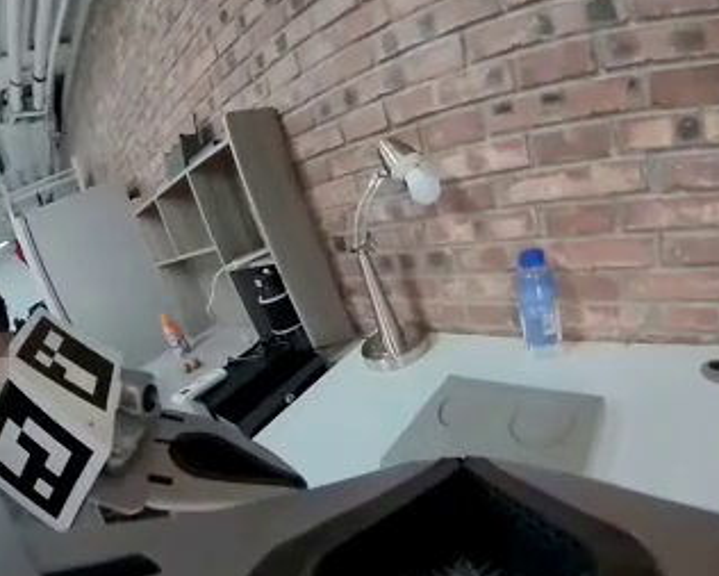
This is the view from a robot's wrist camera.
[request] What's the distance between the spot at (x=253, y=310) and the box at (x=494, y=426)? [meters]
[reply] About 0.733 m.
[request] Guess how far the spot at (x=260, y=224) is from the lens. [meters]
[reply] About 0.764 m.
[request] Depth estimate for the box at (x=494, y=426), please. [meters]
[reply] About 0.388 m.
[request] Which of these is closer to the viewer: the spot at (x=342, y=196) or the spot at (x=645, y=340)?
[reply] The spot at (x=645, y=340).
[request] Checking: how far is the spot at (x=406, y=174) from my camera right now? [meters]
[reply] About 0.532 m.
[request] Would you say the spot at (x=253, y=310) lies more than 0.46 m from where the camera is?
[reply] Yep.
